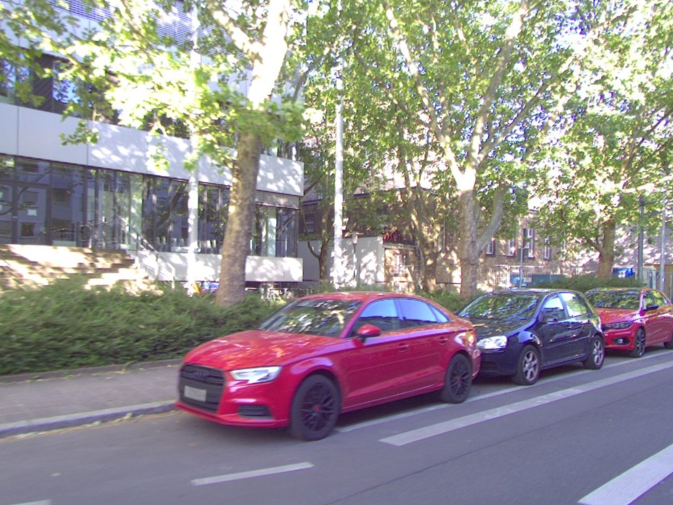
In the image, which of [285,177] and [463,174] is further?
[285,177]

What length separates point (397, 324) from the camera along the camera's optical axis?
646 centimetres

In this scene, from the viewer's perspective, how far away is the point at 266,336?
570 centimetres

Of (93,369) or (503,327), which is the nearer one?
(93,369)

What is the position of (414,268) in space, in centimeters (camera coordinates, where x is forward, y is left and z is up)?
(3919, -537, -114)

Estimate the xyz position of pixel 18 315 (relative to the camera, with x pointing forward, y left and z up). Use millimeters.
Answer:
(7826, 4838, -920)

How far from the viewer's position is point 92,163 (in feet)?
66.5

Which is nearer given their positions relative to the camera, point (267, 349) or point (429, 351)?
point (267, 349)

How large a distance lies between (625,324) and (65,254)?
14441 millimetres

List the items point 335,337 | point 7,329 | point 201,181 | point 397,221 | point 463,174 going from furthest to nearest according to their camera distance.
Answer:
1. point 397,221
2. point 201,181
3. point 463,174
4. point 7,329
5. point 335,337

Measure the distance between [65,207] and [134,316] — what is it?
22.1m

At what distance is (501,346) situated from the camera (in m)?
8.49

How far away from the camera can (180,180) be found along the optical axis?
81.4 feet

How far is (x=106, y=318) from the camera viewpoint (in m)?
8.41

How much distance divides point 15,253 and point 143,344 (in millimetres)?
8487

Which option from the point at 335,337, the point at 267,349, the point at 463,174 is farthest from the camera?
the point at 463,174

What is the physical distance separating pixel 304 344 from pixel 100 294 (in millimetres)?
5382

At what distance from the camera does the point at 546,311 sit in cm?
925

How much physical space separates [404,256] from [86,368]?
32294 mm

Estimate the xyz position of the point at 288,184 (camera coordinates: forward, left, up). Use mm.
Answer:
(27489, 2437, 3300)

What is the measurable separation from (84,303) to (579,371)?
342 inches

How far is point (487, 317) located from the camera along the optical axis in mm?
9340

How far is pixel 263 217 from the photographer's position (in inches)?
1043
